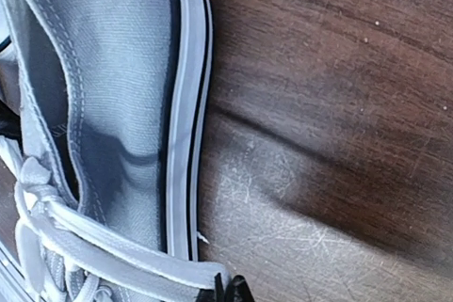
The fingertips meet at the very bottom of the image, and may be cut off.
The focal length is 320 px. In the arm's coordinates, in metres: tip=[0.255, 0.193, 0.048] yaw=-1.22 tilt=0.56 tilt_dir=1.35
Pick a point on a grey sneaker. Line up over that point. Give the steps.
Grey sneaker: pixel (109, 13)
Spot straight below the gripper: (269, 237)
Gap right in the picture ~ -0.035 m
Gap up in the picture ~ 0.087 m
Picture right, in the arm's axes = (cos(yaw), sin(yaw)) = (cos(-1.22), sin(-1.22)) = (0.344, -0.939)
Picture up, in the arm's axes = (-sin(yaw), cos(yaw)) = (0.939, 0.344)
Move = gap right * picture right + gap up * picture up = -0.035 * (0.344, -0.939) + 0.087 * (0.939, 0.344) = (0.070, 0.063) m
New position = tip + move = (0.255, 0.193) + (0.070, 0.063) = (0.325, 0.256) m
Distance to move = sqrt(0.070**2 + 0.063**2) = 0.094 m
Lined up before the move (within 0.02 m)? 0.094 >= 0.02, so no
